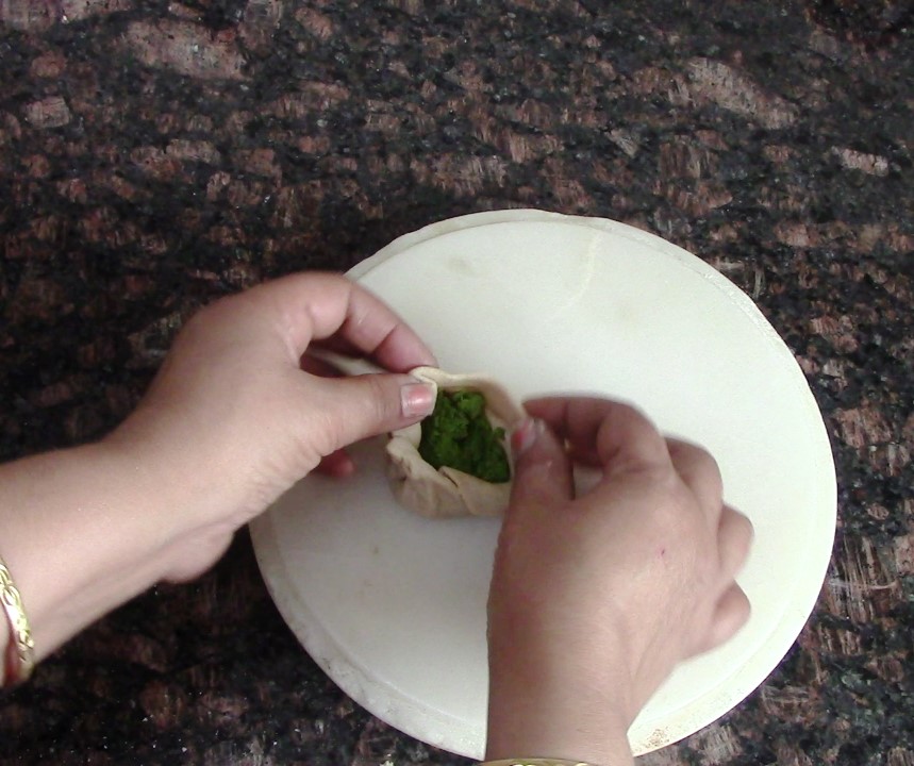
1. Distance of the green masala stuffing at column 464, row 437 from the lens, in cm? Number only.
51
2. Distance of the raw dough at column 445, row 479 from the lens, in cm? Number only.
49
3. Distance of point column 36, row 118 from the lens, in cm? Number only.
60
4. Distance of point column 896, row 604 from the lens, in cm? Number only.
55
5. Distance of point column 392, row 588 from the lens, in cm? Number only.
50
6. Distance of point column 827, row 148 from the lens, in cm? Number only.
63
